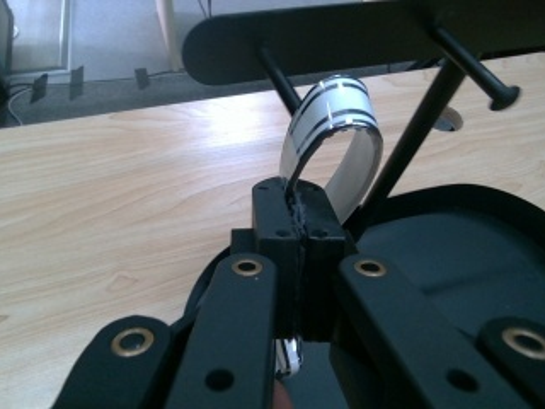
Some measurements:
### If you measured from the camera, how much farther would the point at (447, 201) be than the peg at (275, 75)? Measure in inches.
8.7 in

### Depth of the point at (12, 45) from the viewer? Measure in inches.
53.3 in

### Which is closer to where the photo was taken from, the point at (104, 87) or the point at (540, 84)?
the point at (540, 84)

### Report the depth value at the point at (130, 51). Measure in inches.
55.9 in

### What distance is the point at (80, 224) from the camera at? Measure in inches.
11.0 in

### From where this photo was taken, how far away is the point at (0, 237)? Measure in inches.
10.4 in

